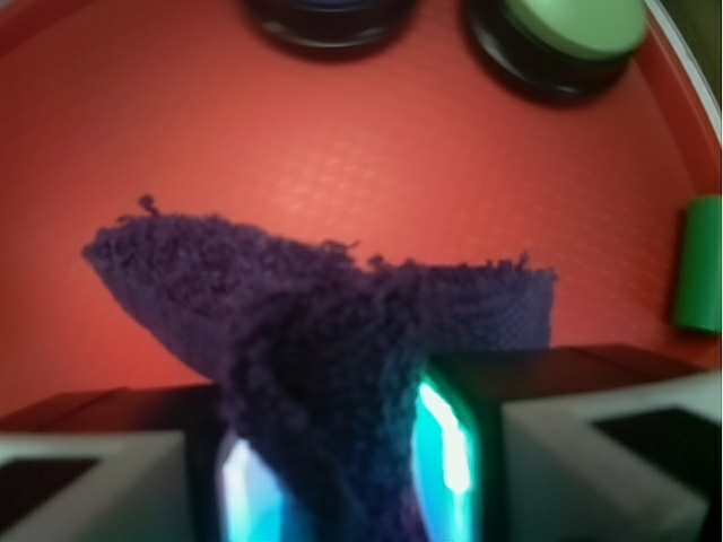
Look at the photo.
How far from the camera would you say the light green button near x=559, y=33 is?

The depth is 13.9 centimeters.

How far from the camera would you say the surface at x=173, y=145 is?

The depth is 16.4 centimeters.

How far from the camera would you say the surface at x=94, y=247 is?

The depth is 15.9 centimeters.

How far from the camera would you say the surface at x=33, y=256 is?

The depth is 16.0 centimeters.

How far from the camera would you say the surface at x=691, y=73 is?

The depth is 16.6 centimeters.

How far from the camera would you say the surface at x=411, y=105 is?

The depth is 16.8 centimeters.

